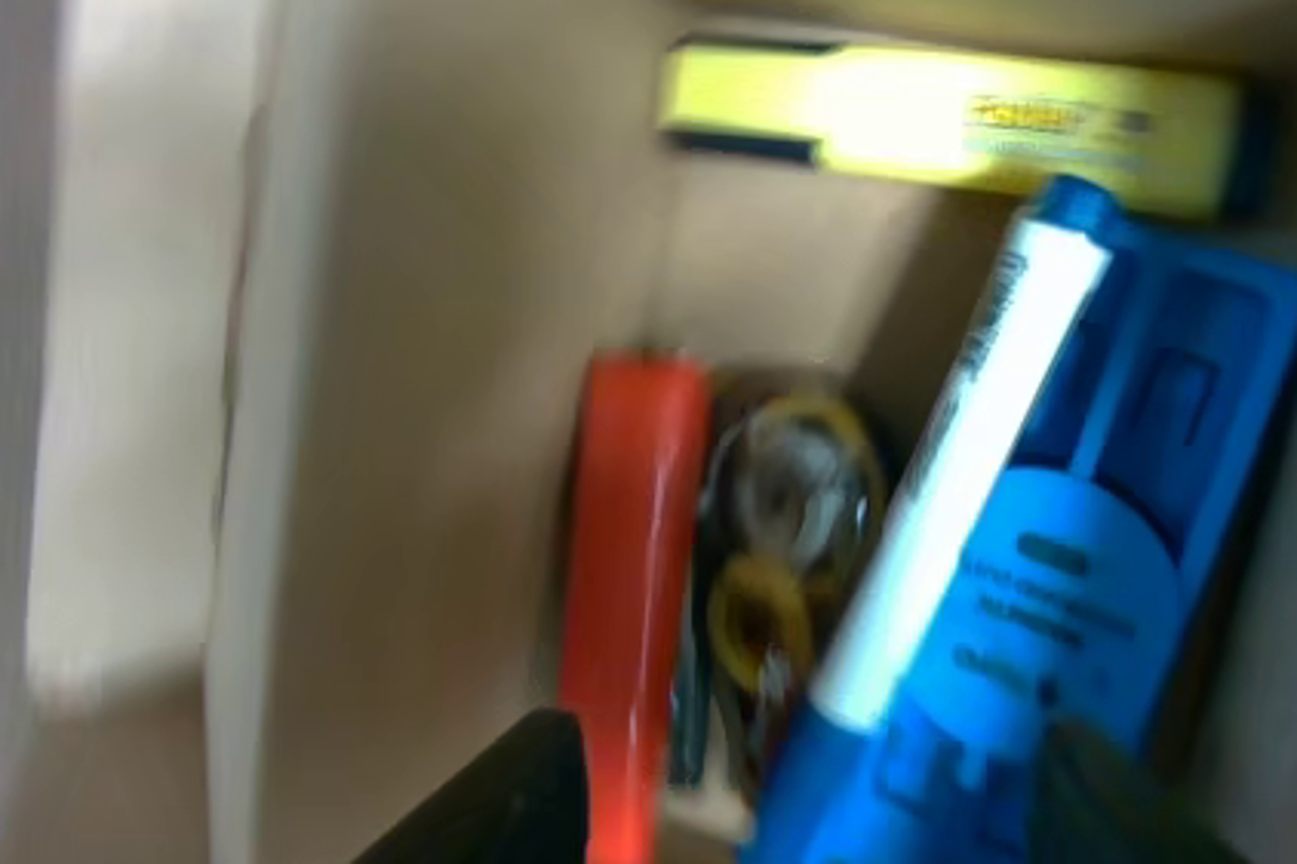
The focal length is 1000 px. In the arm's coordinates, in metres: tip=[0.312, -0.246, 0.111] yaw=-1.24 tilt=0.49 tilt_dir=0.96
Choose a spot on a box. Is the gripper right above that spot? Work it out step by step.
Box: at (493, 235)
Where the gripper would land: (925, 592)
Error right in the picture ≈ -0.069 m
Error up in the picture ≈ 0.058 m
Picture right, in the arm's axes = (cos(yaw), sin(yaw)) = (cos(-1.24), sin(-1.24)) = (0.325, -0.946)
Picture up, in the arm's axes = (-sin(yaw), cos(yaw)) = (0.946, 0.325)
Move = error right * picture right + error up * picture up = -0.069 * (0.325, -0.946) + 0.058 * (0.946, 0.325) = (0.032, 0.084) m
New position = tip + move = (0.312, -0.246) + (0.032, 0.084) = (0.344, -0.162) m
Distance to move = sqrt(0.032^2 + 0.084^2) = 0.090 m
Lined up (within 0.02 m)? 0.090 >= 0.02, so no
